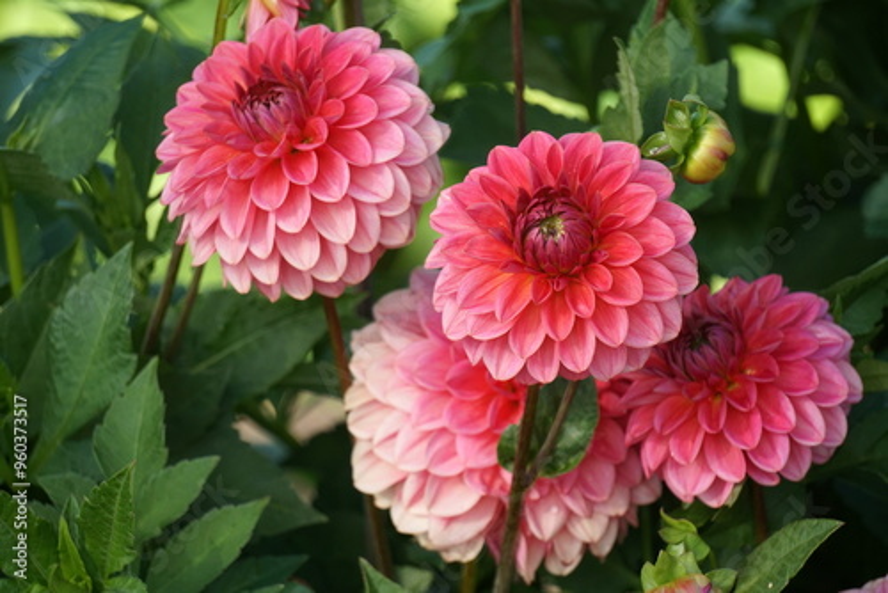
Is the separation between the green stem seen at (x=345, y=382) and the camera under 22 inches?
No.

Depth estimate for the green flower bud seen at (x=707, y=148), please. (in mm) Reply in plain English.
In this image, the depth of the green flower bud seen at (x=707, y=148) is roughly 736 millimeters.

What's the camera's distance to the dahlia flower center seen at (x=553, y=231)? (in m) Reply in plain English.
Relative to the camera, the dahlia flower center seen at (x=553, y=231) sits at a depth of 0.703 meters.

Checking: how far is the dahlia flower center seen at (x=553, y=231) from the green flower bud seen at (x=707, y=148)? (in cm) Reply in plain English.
Straight-line distance, the dahlia flower center seen at (x=553, y=231) to the green flower bud seen at (x=707, y=148): 6.9 centimeters.

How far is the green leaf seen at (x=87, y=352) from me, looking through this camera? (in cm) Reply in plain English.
Relative to the camera, the green leaf seen at (x=87, y=352) sits at a depth of 82.9 centimeters.

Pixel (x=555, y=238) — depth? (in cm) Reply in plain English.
The depth of pixel (x=555, y=238) is 70.0 centimeters.

